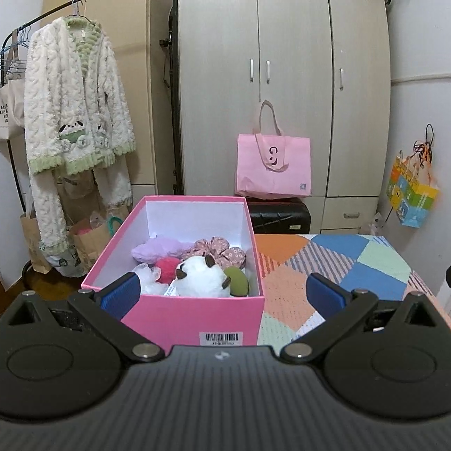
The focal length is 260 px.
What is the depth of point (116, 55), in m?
1.038
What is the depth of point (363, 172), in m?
1.178
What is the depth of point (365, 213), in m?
1.276
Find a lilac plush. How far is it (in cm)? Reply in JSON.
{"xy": [160, 246], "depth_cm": 45.8}
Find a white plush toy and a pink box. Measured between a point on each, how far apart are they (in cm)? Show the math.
White plush toy: at (201, 278), depth: about 32.7 cm
Pink box: at (168, 320), depth: about 26.3 cm
Gap in the image plane: about 4.6 cm
Depth gap = 32.7 - 26.3 = 6.4 cm
Total distance = sqrt(gap in the image plane^2 + depth gap^2) = sqrt(4.6^2 + 6.4^2) = 7.9 cm
